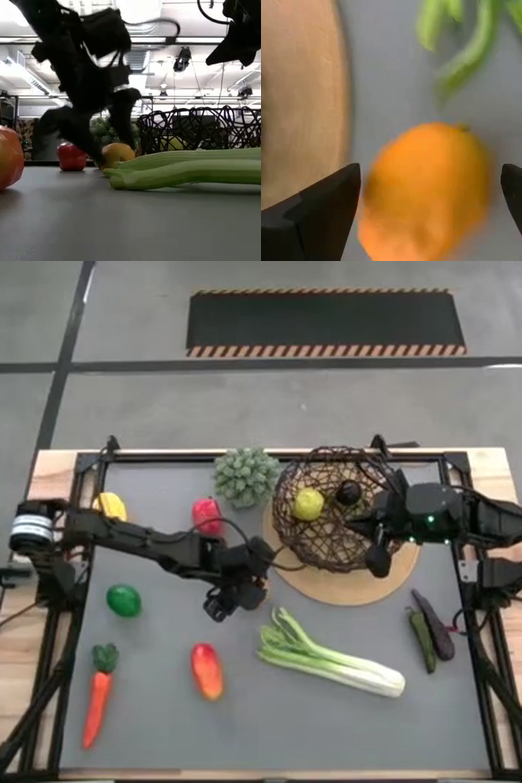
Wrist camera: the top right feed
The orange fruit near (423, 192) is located 0.7 inches from the end effector's fingertips.
